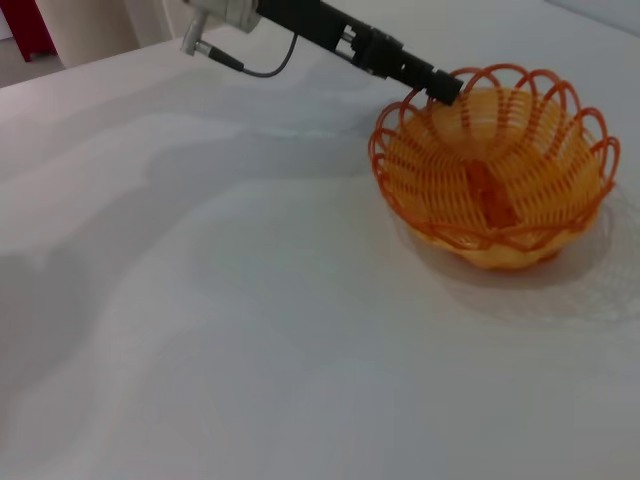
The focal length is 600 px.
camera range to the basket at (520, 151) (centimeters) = 39
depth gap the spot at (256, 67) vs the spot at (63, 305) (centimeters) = 24
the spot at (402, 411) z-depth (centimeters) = 27
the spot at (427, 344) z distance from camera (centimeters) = 29
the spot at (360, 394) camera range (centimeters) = 28
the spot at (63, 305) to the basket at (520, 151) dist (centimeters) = 29
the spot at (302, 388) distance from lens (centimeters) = 28
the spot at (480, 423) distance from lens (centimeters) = 26
